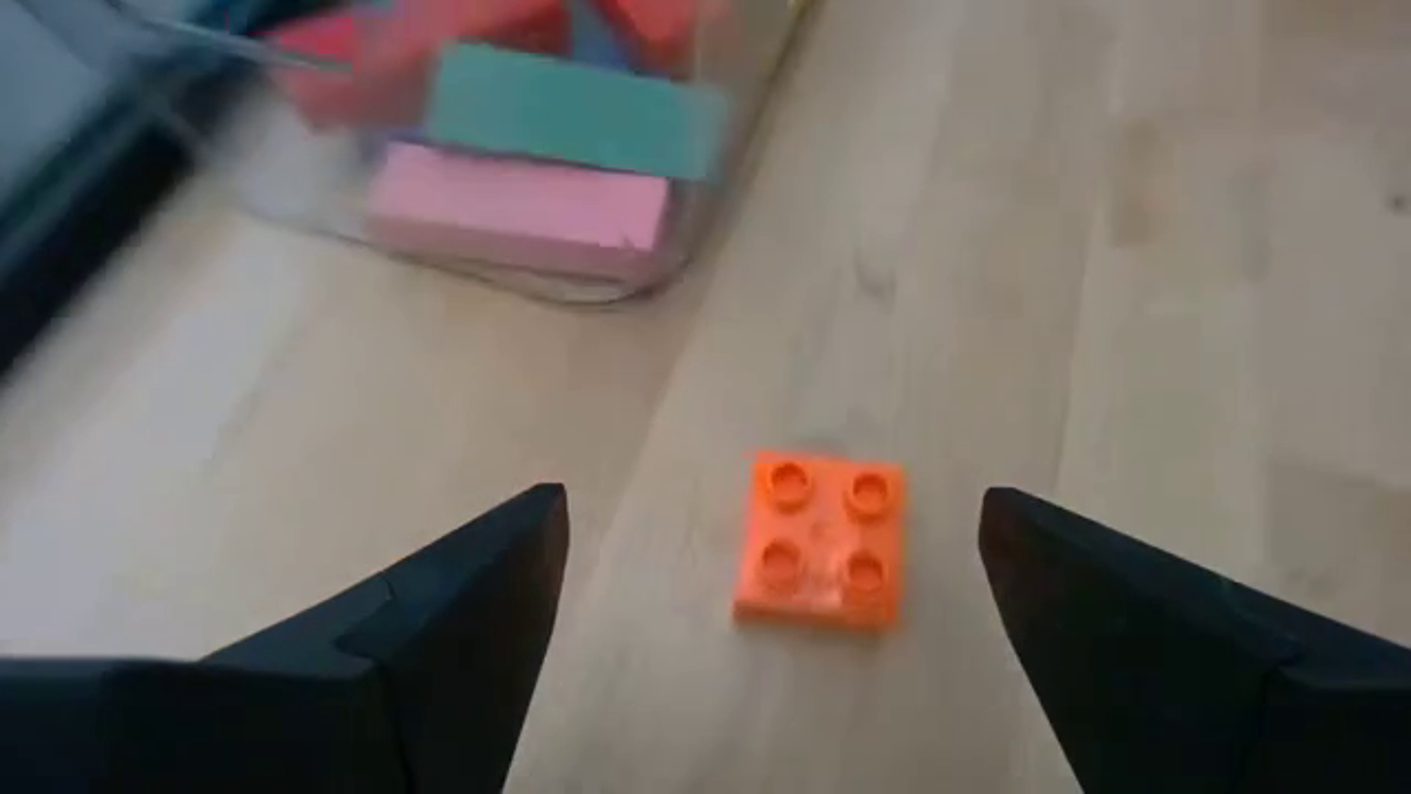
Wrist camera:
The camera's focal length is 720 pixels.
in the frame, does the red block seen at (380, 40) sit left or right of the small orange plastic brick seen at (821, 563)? left
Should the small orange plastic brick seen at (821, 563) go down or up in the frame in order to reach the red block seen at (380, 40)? up
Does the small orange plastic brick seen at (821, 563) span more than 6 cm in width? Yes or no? no
